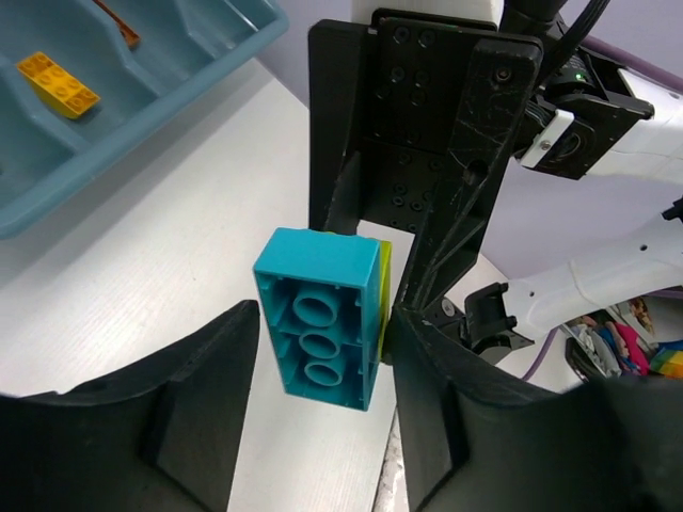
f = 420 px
lens-to-spot at (138,313) distance (inches):
14.7
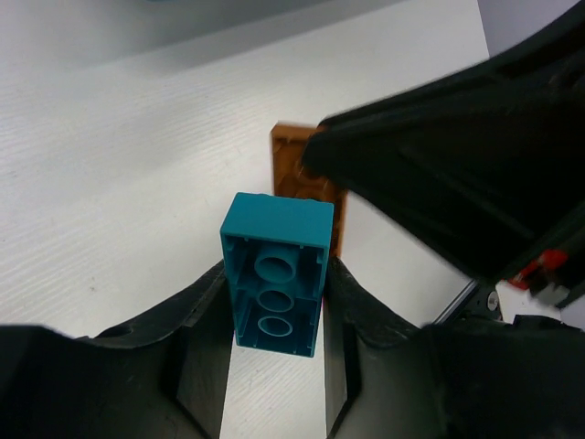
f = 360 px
lens-to-spot at (489,305) distance (inches):
20.7
